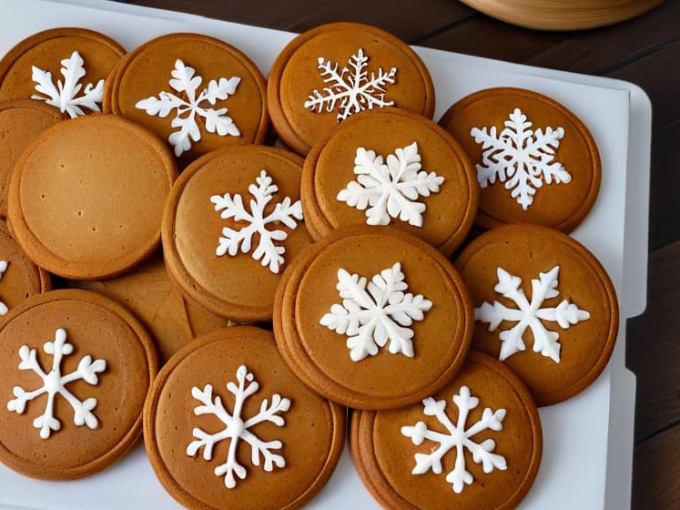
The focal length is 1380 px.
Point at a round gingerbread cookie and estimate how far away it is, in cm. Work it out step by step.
Pixel: (239, 429)
Opposite edges: (165, 366), (312, 496)
Size in the image = sqrt((312 - 165)^2 + (496 - 366)^2) = 196 px
Real size: about 7.4 cm
Depth = focal length * real size / size in the image = 1380 * 7.4 / 196 = 52.1 cm
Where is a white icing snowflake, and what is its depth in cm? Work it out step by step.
Pixel: (238, 427)
Opposite edges: (238, 367), (242, 478)
Size in the image = sqrt((242 - 238)^2 + (478 - 367)^2) = 111 px
Real size: about 4.2 cm
Depth = focal length * real size / size in the image = 1380 * 4.2 / 111 = 52.2 cm
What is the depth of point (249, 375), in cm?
52.0
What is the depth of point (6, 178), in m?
0.556
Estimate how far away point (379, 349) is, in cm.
51.3
